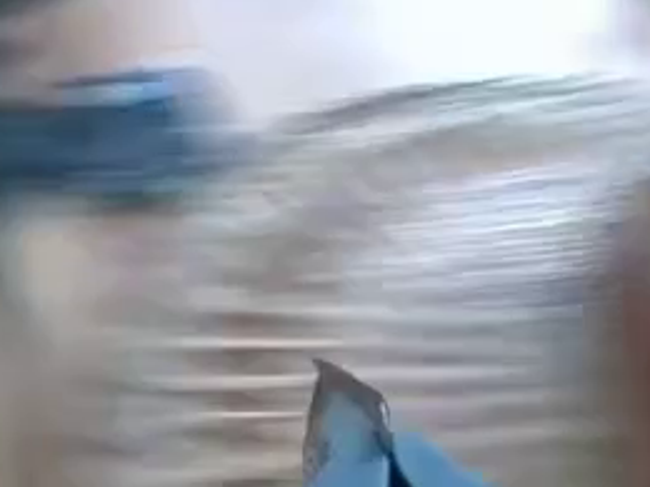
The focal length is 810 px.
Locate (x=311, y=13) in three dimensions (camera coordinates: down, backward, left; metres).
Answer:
(-0.114, -0.418, 0.007)

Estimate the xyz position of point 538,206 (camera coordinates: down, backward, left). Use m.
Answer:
(-0.015, -0.341, -0.089)

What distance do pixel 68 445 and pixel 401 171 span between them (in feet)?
0.575

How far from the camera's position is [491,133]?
0.369 meters

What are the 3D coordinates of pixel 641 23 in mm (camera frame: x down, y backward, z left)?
(-118, -454, -171)

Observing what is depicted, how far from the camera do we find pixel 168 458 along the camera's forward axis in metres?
0.242

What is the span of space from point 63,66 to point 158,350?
0.530 ft

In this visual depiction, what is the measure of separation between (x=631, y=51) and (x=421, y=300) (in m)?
0.221

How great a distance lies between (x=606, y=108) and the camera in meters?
0.395

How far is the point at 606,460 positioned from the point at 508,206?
11.6cm

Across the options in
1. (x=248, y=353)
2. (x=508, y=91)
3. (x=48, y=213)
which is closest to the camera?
(x=248, y=353)

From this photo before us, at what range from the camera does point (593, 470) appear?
260 millimetres

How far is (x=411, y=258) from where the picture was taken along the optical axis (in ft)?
1.021

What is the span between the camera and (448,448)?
0.258m

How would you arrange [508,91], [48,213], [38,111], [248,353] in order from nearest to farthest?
[248,353] → [48,213] → [38,111] → [508,91]

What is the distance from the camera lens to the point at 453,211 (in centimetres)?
33.2

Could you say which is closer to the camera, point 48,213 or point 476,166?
point 48,213

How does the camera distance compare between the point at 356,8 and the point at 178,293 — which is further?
the point at 356,8

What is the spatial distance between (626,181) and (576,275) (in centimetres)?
6.8

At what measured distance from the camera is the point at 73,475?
23.5 centimetres

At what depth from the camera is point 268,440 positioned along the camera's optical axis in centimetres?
25.1

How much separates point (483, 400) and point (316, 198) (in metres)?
0.105

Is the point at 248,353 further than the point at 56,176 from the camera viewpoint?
No
